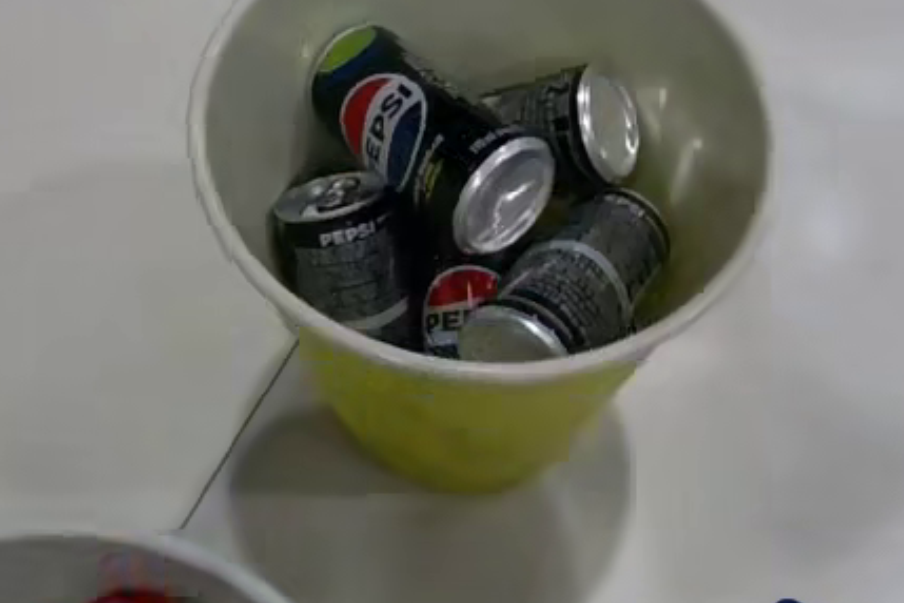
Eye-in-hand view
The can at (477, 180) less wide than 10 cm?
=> Yes.
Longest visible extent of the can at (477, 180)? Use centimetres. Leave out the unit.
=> 11.4
